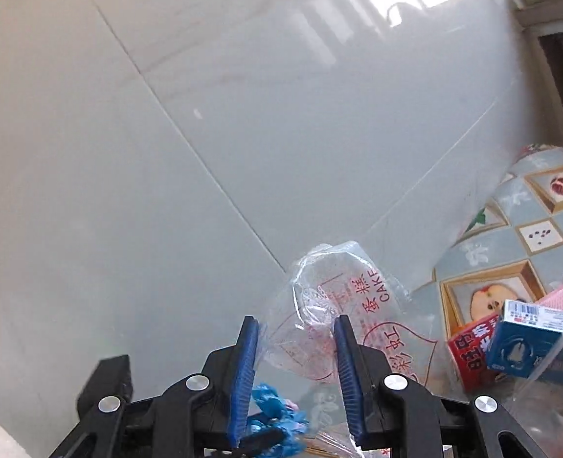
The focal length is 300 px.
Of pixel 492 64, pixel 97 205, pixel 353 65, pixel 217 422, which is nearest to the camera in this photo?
pixel 217 422

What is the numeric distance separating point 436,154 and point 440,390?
0.35 m

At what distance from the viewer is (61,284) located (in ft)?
0.86

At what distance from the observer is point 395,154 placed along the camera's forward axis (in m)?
0.40

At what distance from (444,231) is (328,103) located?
27.5cm

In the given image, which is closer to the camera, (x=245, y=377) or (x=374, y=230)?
(x=245, y=377)

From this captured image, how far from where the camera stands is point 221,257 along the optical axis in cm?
32.8

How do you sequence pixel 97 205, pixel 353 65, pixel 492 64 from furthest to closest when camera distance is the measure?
pixel 492 64 > pixel 353 65 > pixel 97 205

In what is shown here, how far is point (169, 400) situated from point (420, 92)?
49.7cm

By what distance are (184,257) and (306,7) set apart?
362 millimetres

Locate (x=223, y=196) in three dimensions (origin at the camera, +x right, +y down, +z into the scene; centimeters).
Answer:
(-6.3, -3.5, 32.2)

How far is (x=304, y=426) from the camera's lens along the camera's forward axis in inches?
9.23

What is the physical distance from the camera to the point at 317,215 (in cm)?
36.4

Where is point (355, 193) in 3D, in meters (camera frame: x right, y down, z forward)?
(0.095, -0.047, 0.380)

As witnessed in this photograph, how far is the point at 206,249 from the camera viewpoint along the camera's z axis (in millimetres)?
321

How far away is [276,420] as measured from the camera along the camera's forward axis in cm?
24.2

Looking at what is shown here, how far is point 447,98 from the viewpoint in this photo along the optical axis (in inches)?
16.83

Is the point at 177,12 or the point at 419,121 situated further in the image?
the point at 419,121

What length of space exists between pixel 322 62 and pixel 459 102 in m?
0.28

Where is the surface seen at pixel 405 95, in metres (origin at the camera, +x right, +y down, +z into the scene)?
(0.182, -0.206, 0.395)

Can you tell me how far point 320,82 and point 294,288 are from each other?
30.4 centimetres

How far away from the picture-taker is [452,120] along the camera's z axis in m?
0.43

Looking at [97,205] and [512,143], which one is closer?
[97,205]
